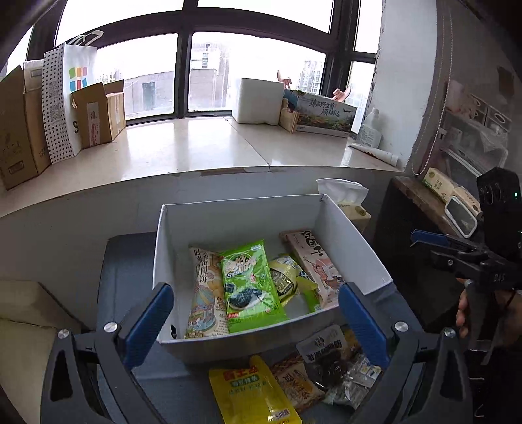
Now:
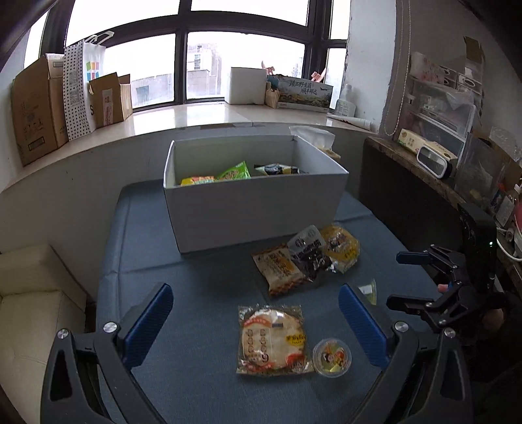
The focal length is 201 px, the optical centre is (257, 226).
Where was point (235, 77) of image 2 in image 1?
[246, 91]
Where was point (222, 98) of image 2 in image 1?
[229, 113]
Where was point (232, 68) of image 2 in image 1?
[243, 80]
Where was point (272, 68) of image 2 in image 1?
[289, 81]
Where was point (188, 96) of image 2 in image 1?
[190, 108]
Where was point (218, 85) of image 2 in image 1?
[225, 94]
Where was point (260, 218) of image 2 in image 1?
[280, 340]
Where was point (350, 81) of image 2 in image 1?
[377, 105]
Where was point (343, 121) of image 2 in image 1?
[367, 154]
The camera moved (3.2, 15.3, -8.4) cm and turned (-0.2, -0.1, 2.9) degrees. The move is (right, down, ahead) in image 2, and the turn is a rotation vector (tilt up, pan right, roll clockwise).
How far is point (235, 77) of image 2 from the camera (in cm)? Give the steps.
Same point in image 1: (246, 91)
Lens distortion: too large to triangulate
Depth by eye ≈ 67.5 cm
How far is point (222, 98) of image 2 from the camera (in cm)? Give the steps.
Same point in image 1: (229, 113)
Lens distortion: too large to triangulate
Depth by eye ≈ 87.6 cm
